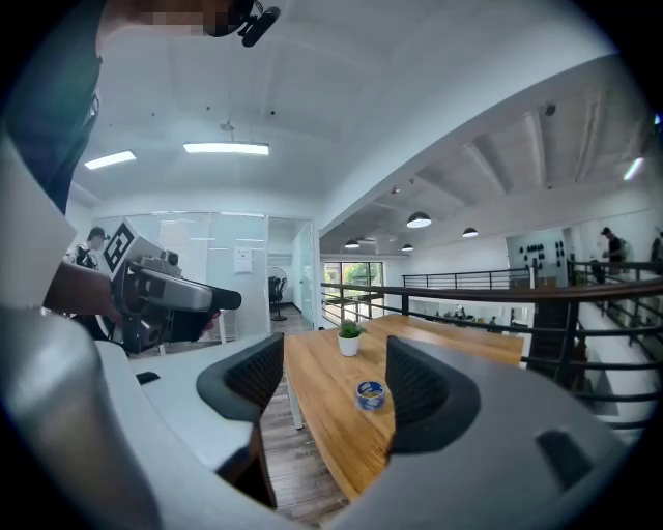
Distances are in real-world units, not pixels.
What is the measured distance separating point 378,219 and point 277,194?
14.412 ft

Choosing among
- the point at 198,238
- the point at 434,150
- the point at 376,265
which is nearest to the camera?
the point at 434,150

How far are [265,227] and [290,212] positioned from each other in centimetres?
58.8

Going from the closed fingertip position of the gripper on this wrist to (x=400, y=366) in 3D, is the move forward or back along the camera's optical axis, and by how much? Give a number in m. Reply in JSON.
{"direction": "back", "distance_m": 0.033}

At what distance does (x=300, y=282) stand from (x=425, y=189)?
433.7 centimetres

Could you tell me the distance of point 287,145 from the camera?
8.133ft

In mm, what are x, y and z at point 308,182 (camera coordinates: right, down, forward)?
(-566, -1778, 3290)

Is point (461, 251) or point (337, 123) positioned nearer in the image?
point (337, 123)

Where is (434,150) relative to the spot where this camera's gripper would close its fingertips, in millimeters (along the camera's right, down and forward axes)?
(872, -1002, 927)

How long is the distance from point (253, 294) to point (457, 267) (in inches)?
270.09

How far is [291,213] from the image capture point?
3.085 metres

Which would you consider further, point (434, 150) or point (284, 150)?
point (284, 150)

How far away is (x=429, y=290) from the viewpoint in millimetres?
1155

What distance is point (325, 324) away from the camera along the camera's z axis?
10.625 feet

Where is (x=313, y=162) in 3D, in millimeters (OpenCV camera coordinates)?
(-425, -2121, 2996)

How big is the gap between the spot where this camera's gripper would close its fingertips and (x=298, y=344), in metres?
0.845

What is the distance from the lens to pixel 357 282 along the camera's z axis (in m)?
6.960

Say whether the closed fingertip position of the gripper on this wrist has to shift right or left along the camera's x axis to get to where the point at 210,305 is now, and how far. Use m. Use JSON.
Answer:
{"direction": "left", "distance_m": 0.115}

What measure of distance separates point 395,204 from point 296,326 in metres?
4.676

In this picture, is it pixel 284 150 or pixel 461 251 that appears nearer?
pixel 284 150

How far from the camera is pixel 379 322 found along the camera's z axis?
113.3cm

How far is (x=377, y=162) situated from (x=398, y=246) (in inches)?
225.47

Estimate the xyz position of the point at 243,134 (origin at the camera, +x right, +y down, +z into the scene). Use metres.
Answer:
(-1.546, -2.209, 2.043)

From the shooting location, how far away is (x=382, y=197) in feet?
14.391

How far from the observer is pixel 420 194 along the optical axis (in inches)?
163.36

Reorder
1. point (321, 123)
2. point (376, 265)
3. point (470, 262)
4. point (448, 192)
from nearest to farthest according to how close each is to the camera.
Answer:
point (321, 123)
point (448, 192)
point (470, 262)
point (376, 265)

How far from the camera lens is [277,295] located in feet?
16.170
